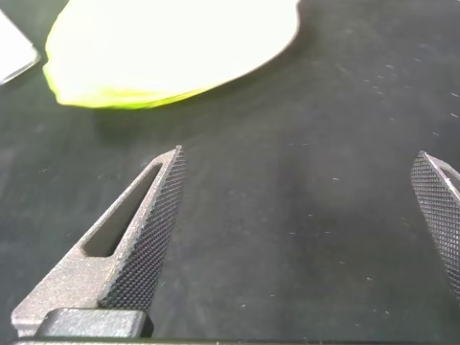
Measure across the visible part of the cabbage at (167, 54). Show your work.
Physical span ≈ 14.8 cm
Endpoints: (47, 54), (278, 54)
Apparent span = 278 - 47 = 231 px
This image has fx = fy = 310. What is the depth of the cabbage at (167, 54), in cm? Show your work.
Distance = focal length · physical span / apparent span = 310 · 14.8 / 231 = 19.9 cm
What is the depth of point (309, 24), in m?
0.262
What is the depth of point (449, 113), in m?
0.230
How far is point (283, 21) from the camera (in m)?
0.227
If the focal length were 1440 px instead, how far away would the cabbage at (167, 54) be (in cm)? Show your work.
Distance = focal length · physical span / apparent span = 1440 · 14.8 / 231 = 92.3 cm
